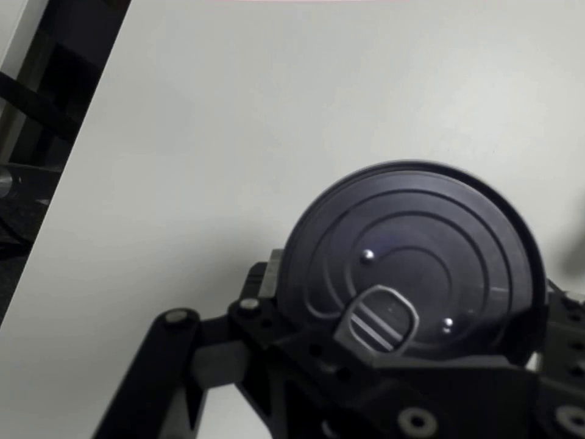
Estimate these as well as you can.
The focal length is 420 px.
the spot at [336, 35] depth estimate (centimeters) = 39.0
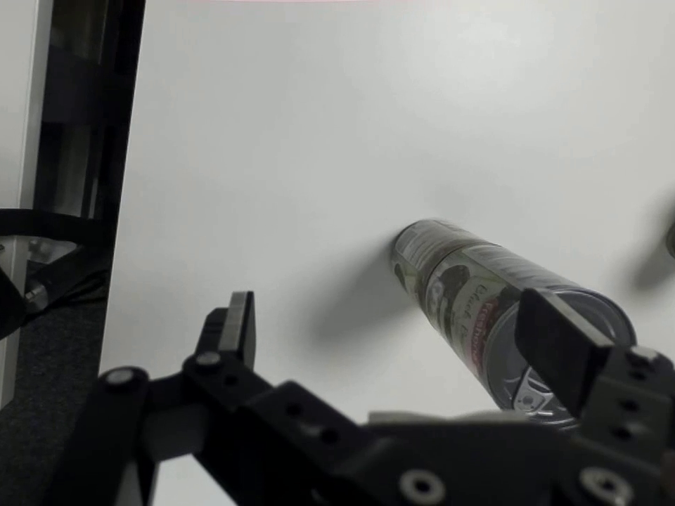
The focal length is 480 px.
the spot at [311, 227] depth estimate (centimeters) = 42.7
